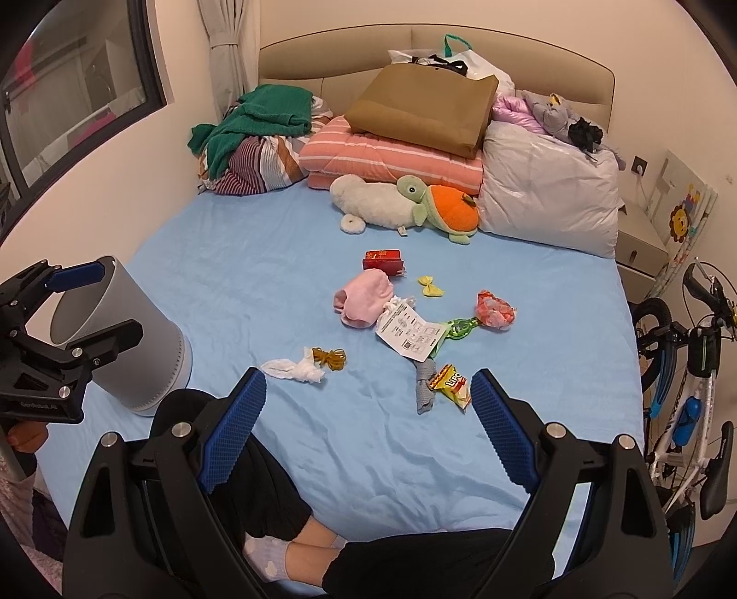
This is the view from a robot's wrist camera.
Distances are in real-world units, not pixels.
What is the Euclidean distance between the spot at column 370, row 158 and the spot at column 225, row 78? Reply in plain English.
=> Measured point to point, the spot at column 370, row 158 and the spot at column 225, row 78 are 927 mm apart.
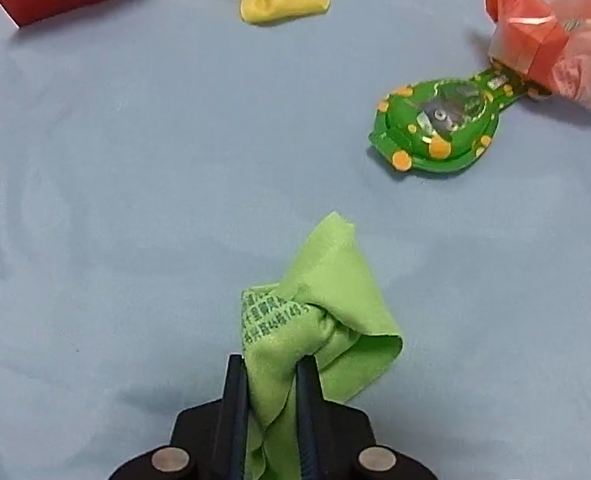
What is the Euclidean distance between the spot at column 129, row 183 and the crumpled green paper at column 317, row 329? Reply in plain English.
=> Measured point to point, the spot at column 129, row 183 and the crumpled green paper at column 317, row 329 are 105 mm apart.
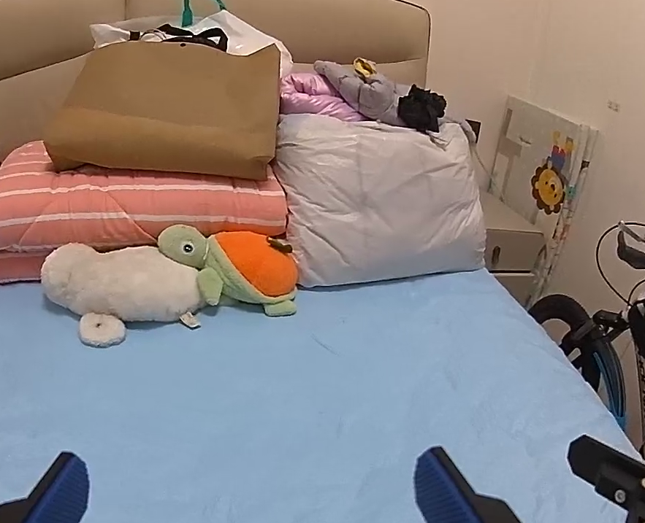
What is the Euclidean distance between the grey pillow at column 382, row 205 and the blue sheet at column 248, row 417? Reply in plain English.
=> Measured point to point, the grey pillow at column 382, row 205 and the blue sheet at column 248, row 417 are 474 mm apart.
